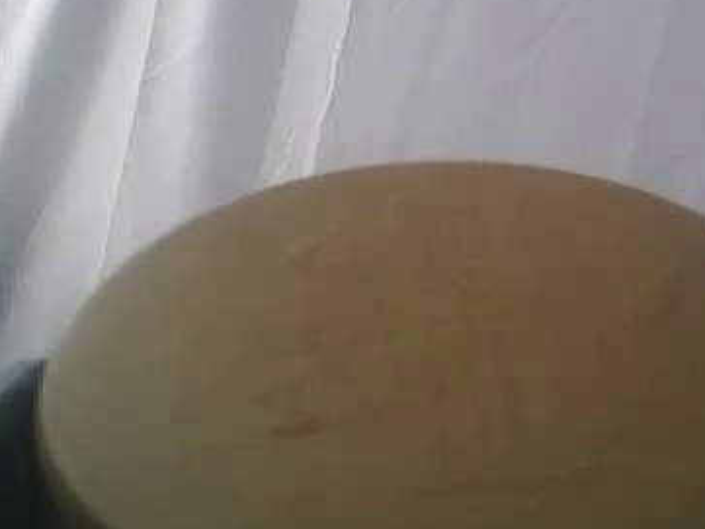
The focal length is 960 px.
Which is closer to where the photo was taken from, the spot at pixel (315,20) or the spot at pixel (653,125)? -> The nearer one is the spot at pixel (653,125).
Compute the depth of the spot at pixel (196,61) in camera coordinates. -> 88 cm from the camera.
What distance is there between the spot at pixel (315,20) and the spot at pixel (465,26)? -> About 15 cm, straight-line.
